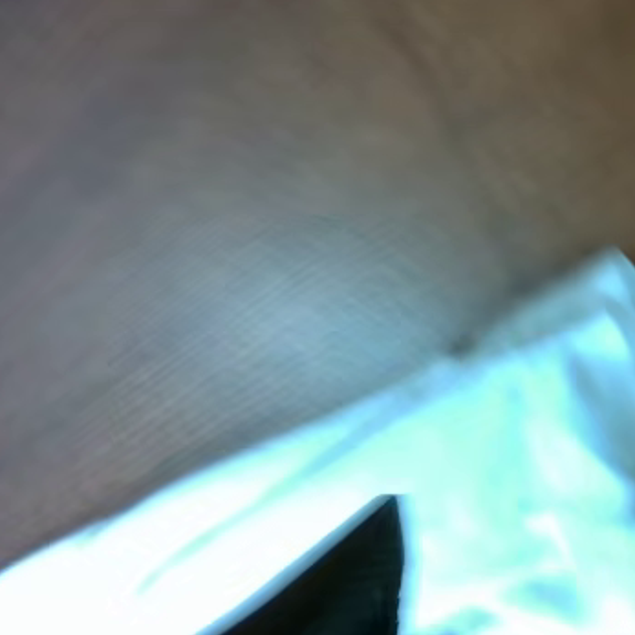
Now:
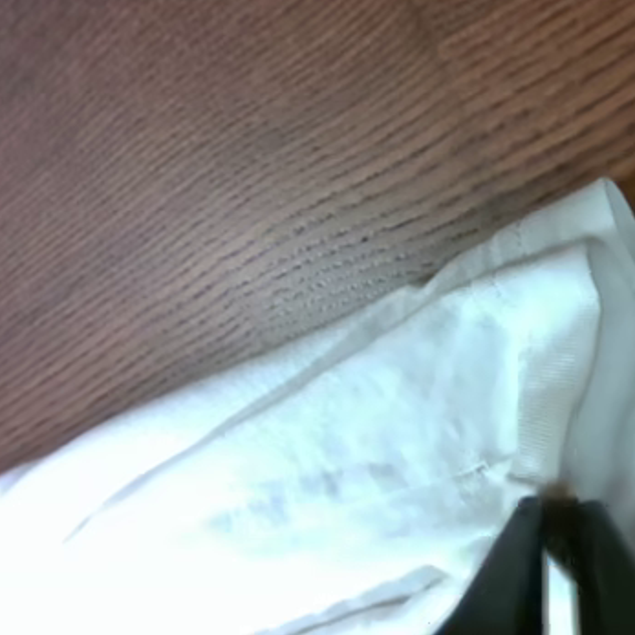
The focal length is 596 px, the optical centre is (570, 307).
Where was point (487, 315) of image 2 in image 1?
[519, 378]
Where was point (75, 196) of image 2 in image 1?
[142, 281]
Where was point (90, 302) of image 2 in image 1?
[155, 374]
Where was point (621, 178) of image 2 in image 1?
[632, 251]
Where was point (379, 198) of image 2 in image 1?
[416, 275]
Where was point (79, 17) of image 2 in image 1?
[147, 127]
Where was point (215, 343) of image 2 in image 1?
[270, 407]
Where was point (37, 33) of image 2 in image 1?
[111, 142]
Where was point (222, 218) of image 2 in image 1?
[275, 296]
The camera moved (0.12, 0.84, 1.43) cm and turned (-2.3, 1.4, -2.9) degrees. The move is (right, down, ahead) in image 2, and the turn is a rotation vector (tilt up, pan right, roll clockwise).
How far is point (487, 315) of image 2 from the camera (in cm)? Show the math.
Same point in image 1: (519, 378)
Lens distortion: small
With the camera's turn undone = (519, 378) rotated by (2.3, -1.4, 2.9) degrees = (502, 351)
Disparity in y = 351 - 315 = 36 px
Pixels from centre = 351 - 307 = 44 px
Depth = (focal length × move down - pixels from centre × move ahead) / disparity = (596 × 0.84 - 44 × 1.43) / 36 = (500.64 - 62.92) / 36 = 437.72 / 36 = 12.2 cm
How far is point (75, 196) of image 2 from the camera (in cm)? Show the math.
Same point in image 1: (142, 281)
Lens distortion: too large to triangulate
Estimated depth ≈ 15.5 cm
